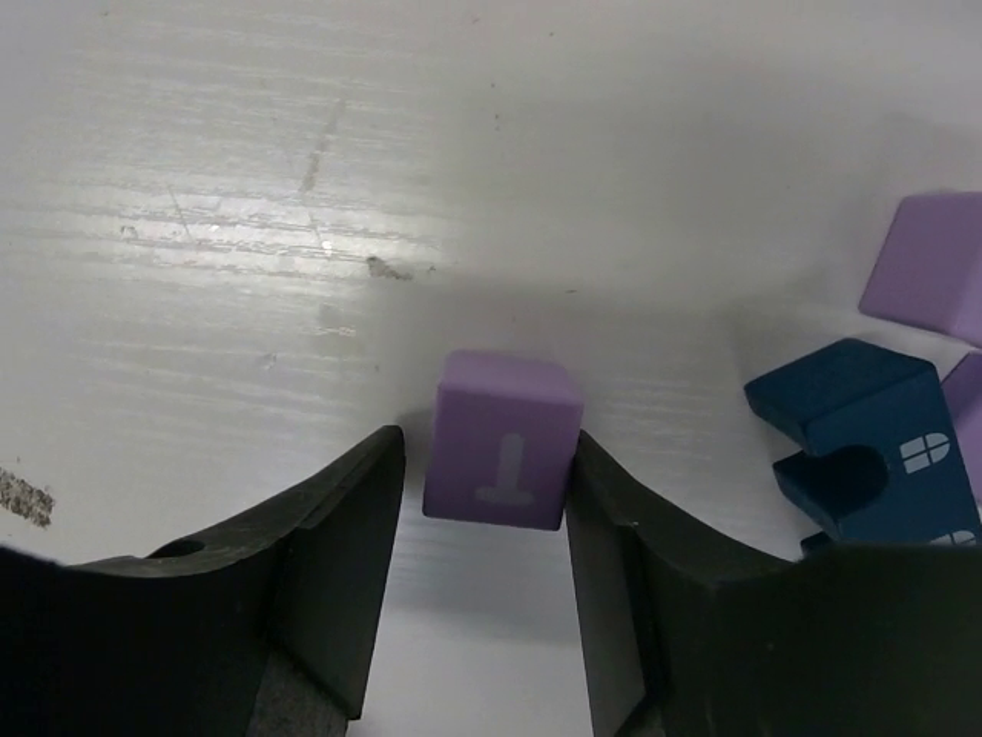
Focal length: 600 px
(1) Hey, the place where the light purple cube located at (510, 413) is: how would the purple block located at (925, 283) have to move to get there, in the camera's left/right, up/down and forward/back? (Unit: metres)
Solution: 0.089 left / 0.027 down / 0.006 back
(2) In image terms, is the needed movement of the dark blue notched block located at (878, 475) to the left or to the right to align it with the gripper?
Solution: left
(3) Using the purple block located at (925, 283) as the anchor, which vertical direction in the image is the dark blue notched block located at (878, 475)? Answer up or down.
Solution: down
